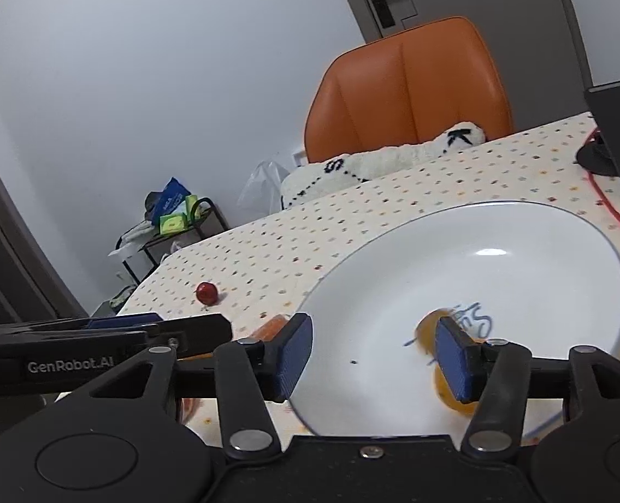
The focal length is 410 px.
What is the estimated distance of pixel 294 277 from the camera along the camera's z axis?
40.8 cm

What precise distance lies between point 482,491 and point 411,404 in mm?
180

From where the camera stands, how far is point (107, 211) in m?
2.296

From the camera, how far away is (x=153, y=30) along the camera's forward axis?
5.430 ft

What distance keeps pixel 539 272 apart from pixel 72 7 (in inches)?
95.26

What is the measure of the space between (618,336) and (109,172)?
2440mm

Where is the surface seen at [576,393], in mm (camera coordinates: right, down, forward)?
(51, 29, 64)

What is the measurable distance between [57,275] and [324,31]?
7.625ft

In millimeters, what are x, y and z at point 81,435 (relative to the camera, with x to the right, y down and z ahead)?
(-39, 31, 55)

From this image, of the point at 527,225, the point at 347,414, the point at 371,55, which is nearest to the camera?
the point at 347,414

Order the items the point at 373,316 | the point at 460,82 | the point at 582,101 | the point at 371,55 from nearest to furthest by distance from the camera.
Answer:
the point at 373,316 → the point at 460,82 → the point at 371,55 → the point at 582,101

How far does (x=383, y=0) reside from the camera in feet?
4.558

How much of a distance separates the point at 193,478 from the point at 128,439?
1.5 cm

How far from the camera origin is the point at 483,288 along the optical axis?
0.256 meters

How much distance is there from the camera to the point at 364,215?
45.8 cm

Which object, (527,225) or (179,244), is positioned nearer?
(527,225)

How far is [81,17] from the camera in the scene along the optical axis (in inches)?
65.54

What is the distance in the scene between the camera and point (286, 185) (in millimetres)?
918

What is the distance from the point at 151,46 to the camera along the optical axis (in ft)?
5.578

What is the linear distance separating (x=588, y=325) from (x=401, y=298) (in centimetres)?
14.1

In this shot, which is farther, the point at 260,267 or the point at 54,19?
the point at 54,19

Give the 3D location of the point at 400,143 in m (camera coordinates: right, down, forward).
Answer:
(0.190, -0.230, 0.831)

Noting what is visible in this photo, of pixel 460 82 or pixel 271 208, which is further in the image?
pixel 271 208
